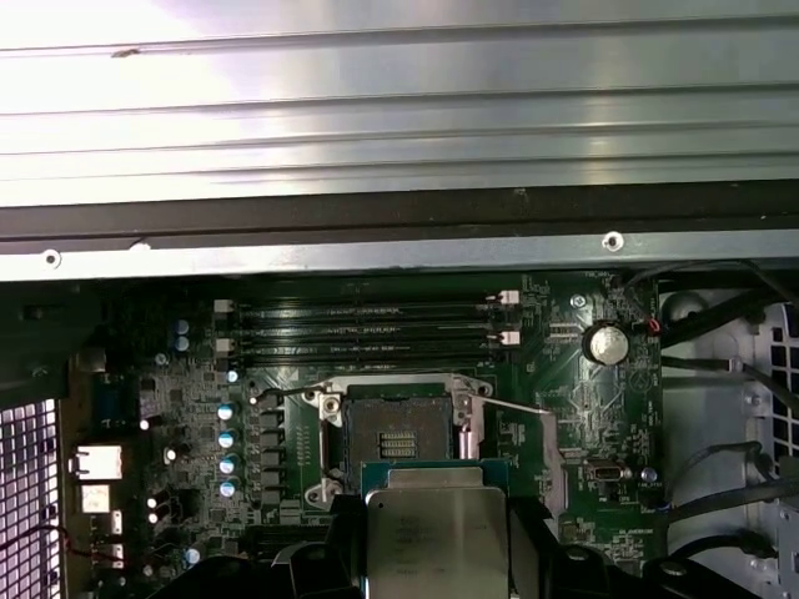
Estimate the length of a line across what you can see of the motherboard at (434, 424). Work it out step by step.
Physical size ≈ 29.5 cm
Edge pixels: (103, 437), (660, 416)
Size in the image = √((660 - 103)² + (437 - 416)²) = 557 px
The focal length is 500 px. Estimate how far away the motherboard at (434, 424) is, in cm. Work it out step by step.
Depth = focal length · physical size / size in the image = 500 · 29.5 / 557 = 26.5 cm
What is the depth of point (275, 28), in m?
0.293
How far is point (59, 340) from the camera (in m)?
0.209
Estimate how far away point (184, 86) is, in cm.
29.4
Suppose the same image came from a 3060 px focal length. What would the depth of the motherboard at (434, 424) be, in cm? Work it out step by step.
Depth = focal length · physical size / size in the image = 3060 · 29.5 / 557 = 162.1 cm
